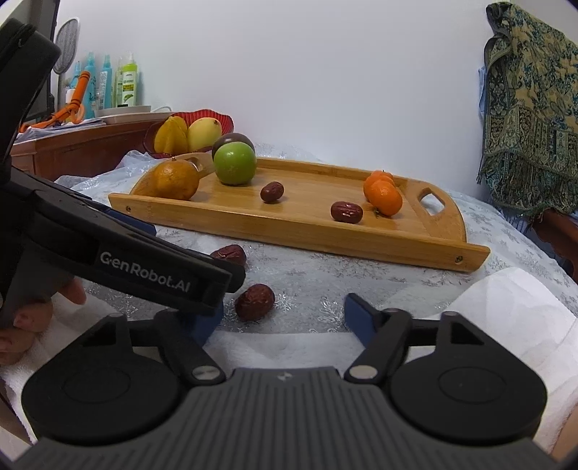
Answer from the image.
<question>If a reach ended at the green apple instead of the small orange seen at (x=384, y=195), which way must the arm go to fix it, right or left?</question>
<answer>right</answer>
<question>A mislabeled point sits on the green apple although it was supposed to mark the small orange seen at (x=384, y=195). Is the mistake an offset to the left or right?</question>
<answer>left</answer>
